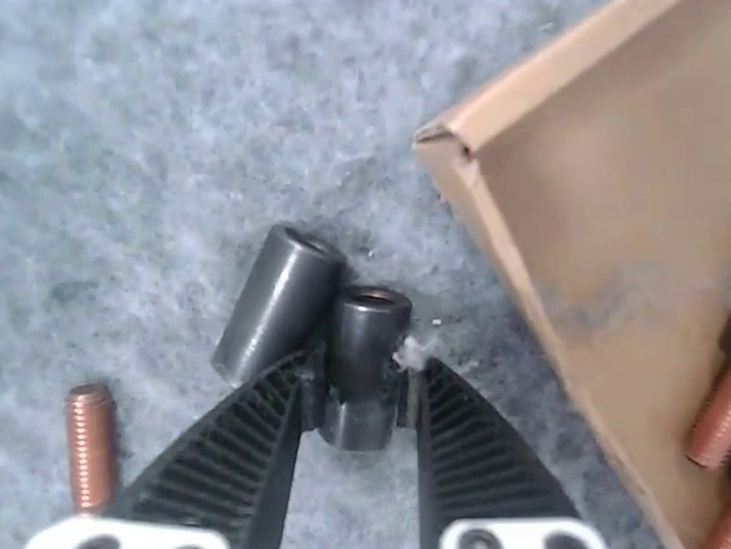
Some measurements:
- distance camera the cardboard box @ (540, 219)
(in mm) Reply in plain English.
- The camera is separated from the cardboard box @ (540, 219) by 117 mm.
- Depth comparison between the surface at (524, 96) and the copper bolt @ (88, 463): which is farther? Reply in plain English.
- Of the surface at (524, 96) and the copper bolt @ (88, 463), the one sitting further away is the copper bolt @ (88, 463).
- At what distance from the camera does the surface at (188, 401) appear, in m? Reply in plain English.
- The surface at (188, 401) sits 0.125 m from the camera.
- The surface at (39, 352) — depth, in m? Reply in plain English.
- The distance between the lens and the surface at (39, 352) is 0.122 m.
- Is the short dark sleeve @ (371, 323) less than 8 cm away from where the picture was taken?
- no
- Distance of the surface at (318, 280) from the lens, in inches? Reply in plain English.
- The camera sees the surface at (318, 280) at a depth of 4.2 in.
